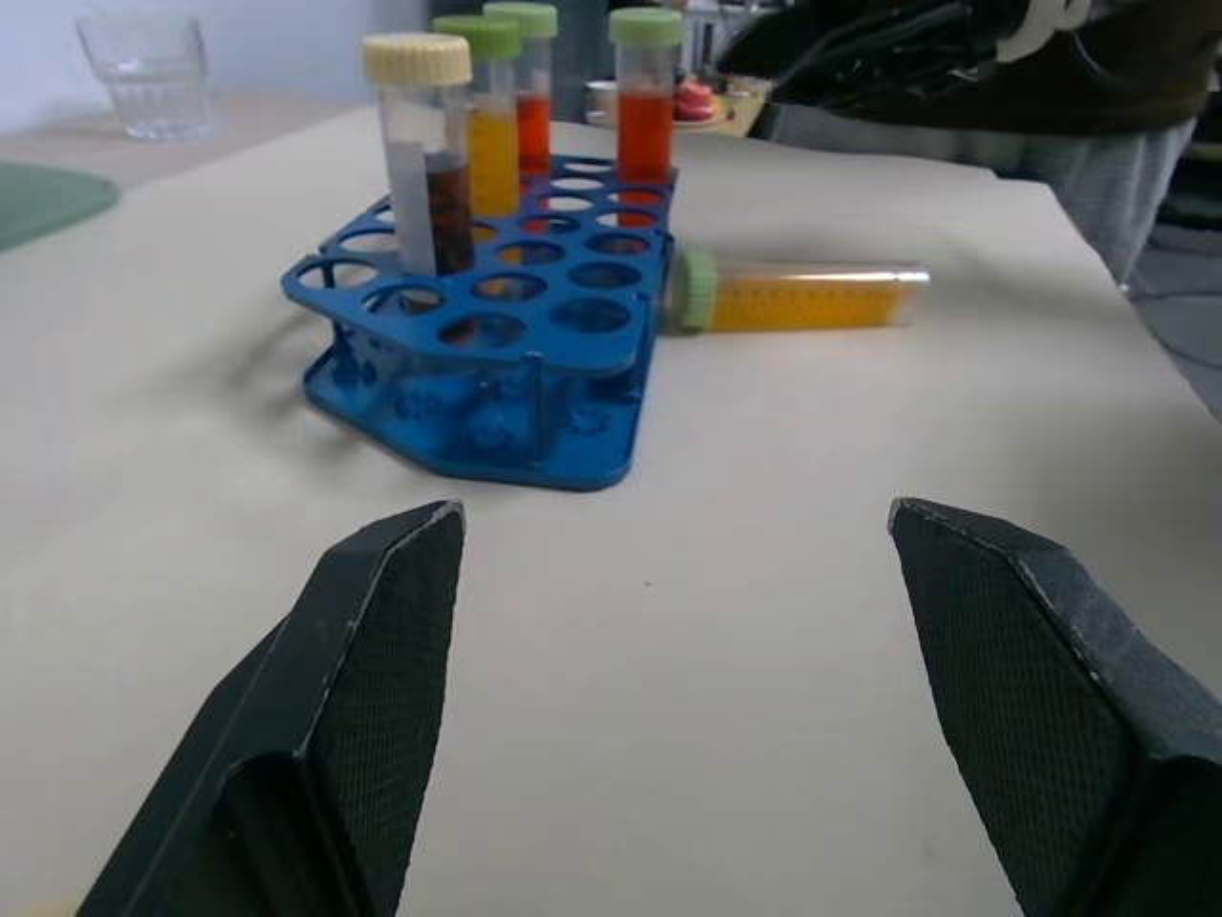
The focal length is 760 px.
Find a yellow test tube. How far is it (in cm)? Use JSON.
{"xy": [718, 295], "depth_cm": 35.4}
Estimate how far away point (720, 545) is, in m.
0.233
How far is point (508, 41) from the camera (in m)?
0.308
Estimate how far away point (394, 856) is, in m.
0.073
